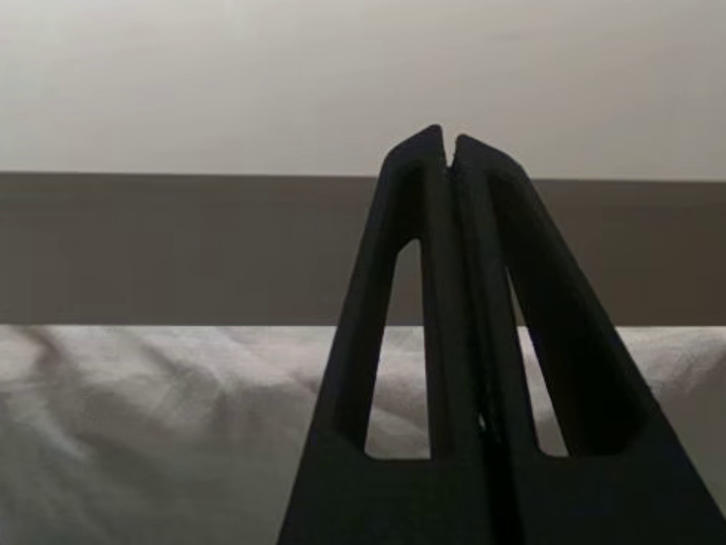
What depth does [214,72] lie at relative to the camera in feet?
1.417

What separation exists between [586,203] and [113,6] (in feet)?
0.808

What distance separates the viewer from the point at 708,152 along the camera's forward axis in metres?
0.407

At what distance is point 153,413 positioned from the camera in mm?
722

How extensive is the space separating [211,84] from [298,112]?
4.3 centimetres

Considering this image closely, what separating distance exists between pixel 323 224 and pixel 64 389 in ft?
1.260

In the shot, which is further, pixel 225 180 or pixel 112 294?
pixel 112 294

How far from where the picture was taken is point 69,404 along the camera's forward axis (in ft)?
2.353

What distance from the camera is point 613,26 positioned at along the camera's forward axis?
47.3 cm

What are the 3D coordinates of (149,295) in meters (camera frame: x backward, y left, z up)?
(-0.438, 0.097, -0.010)

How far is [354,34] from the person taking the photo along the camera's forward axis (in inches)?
18.02

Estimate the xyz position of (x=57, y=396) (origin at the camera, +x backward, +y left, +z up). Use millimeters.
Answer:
(-716, 225, -90)

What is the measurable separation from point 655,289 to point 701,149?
7.0 centimetres

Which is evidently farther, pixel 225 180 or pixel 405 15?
pixel 405 15

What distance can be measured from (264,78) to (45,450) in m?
0.409

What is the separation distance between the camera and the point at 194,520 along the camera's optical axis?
2.510 feet

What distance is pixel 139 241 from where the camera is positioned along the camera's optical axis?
16.22 inches

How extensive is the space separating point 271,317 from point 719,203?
0.204 meters

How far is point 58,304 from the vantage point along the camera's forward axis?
0.443 m

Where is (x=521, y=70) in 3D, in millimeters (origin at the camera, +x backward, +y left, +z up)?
(-444, -73, 93)
